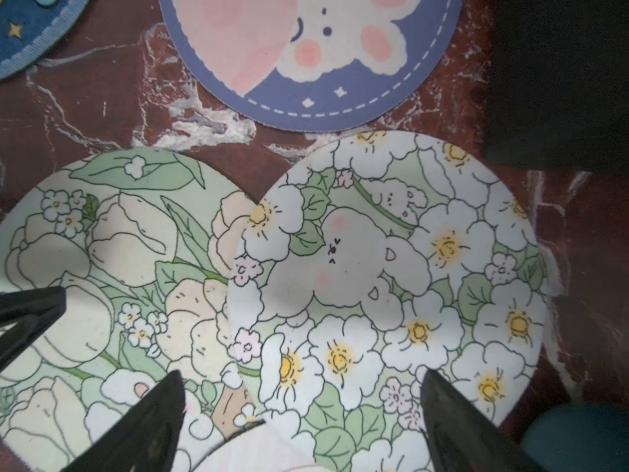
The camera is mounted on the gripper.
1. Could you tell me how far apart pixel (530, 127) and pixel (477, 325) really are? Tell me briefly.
The vector from pixel (530, 127) to pixel (477, 325) has a length of 3.9 inches.
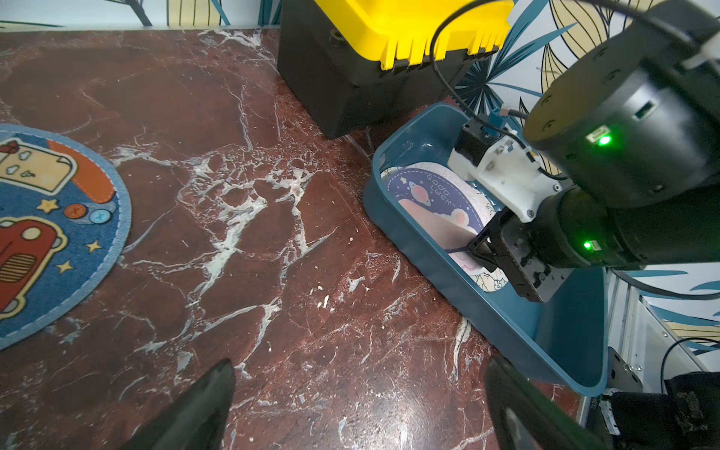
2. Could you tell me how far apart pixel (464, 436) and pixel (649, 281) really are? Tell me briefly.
The vector from pixel (464, 436) to pixel (649, 281) has a length of 21.6 inches.
